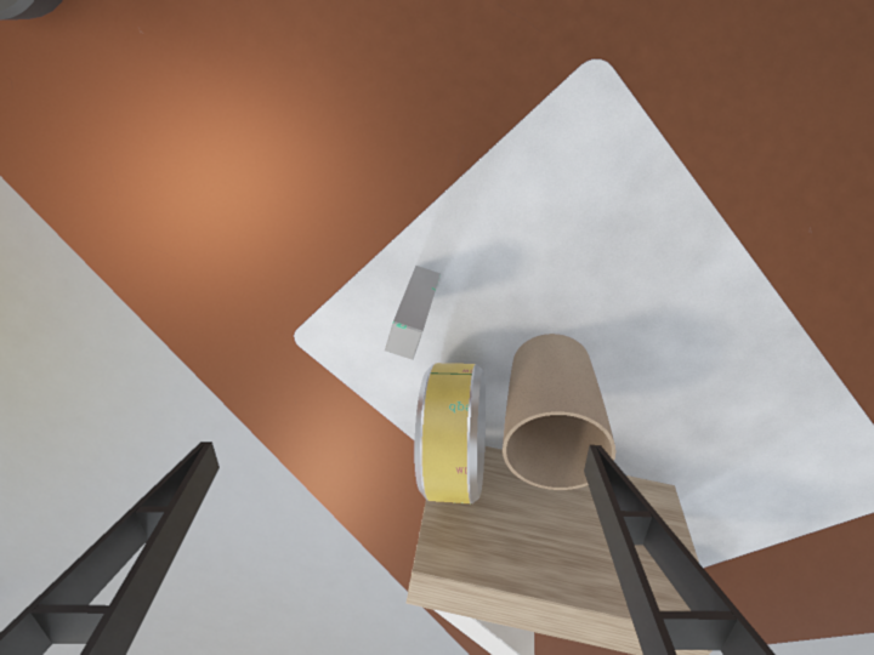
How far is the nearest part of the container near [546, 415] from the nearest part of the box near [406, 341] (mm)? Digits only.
61
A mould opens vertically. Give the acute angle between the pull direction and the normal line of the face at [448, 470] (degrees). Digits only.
14
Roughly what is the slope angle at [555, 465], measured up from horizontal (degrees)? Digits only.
88
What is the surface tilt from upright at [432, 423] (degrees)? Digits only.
41
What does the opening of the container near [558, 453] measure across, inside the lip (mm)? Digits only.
55
